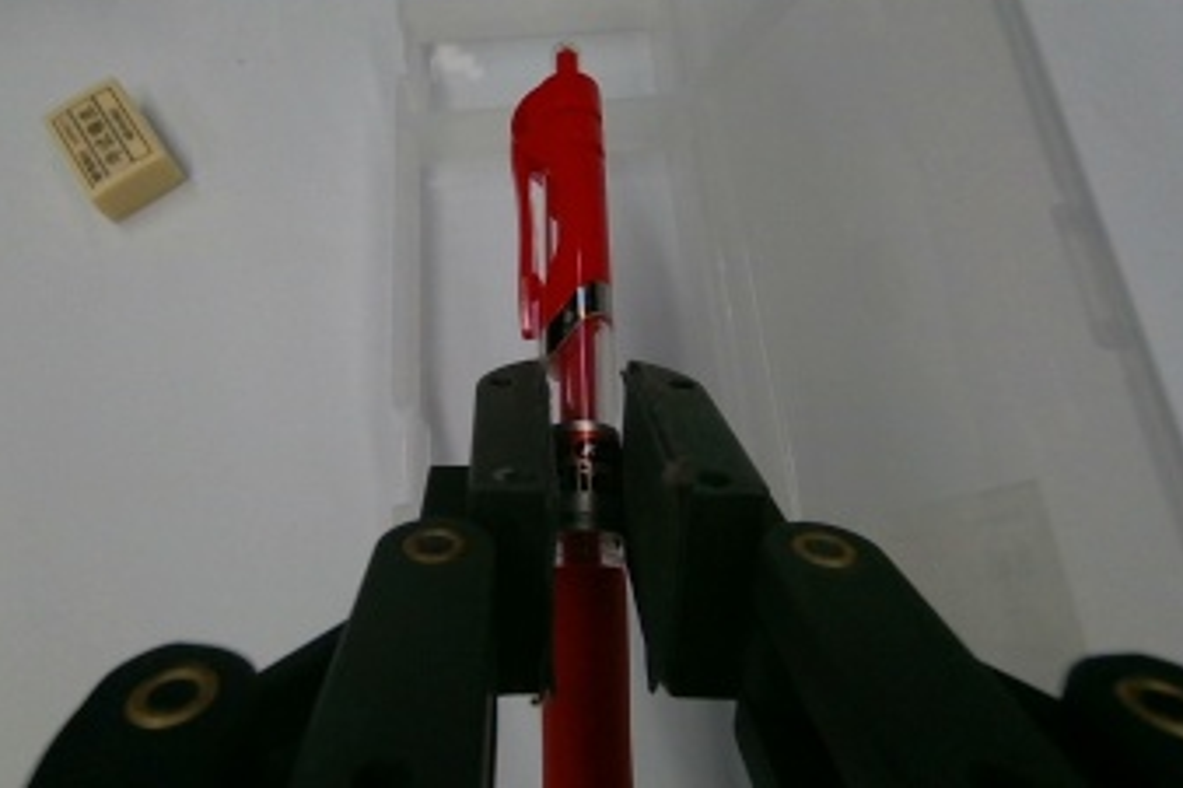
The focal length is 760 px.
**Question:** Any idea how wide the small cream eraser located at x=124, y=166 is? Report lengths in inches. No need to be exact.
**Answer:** 1 in.

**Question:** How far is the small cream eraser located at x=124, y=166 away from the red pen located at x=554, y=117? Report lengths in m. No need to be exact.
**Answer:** 0.14 m.

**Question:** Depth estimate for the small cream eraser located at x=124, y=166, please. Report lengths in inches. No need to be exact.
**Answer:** 8 in.

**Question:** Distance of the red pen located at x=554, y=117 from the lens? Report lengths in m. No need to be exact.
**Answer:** 0.11 m.

